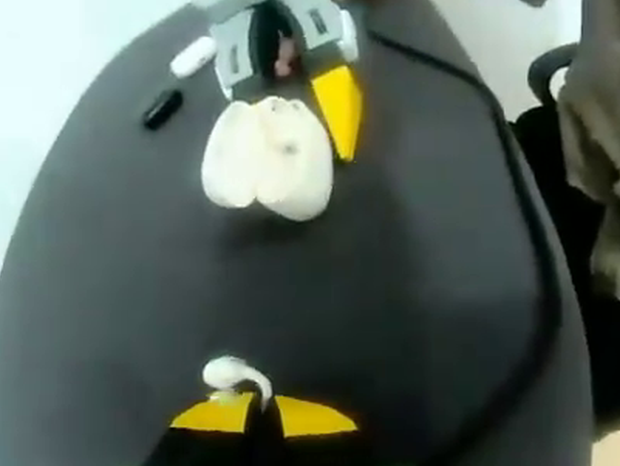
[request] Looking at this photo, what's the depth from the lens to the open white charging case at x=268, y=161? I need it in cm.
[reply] approximately 13 cm
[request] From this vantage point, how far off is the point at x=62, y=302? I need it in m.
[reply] approximately 0.22 m
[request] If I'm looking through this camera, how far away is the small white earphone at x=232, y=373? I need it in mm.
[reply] approximately 115 mm
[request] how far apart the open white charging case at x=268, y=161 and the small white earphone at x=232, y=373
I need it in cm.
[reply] approximately 9 cm
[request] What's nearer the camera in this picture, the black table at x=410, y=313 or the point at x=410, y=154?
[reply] the black table at x=410, y=313
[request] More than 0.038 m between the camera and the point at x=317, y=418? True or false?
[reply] true
